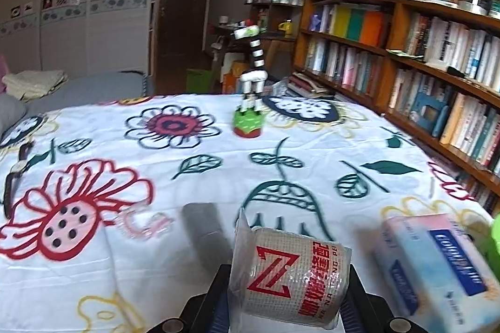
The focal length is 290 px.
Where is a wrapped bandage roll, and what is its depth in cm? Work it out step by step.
Location: (294, 281)
Edges: (231, 273), (347, 287)
Span in the image = √((347 - 231)² + (287 - 273)²) = 117 px
Real span ≈ 4.4 cm
Distance = focal length · real span / span in the image = 290 · 4.4 / 117 = 10.9 cm
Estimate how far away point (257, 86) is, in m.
0.384
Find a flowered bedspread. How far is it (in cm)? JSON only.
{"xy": [55, 288], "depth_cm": 16.9}
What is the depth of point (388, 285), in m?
0.242
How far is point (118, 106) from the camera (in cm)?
44.2
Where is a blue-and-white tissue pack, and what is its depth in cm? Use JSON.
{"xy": [438, 279], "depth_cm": 19.0}
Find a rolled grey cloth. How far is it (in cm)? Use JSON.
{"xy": [206, 235], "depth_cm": 23.1}
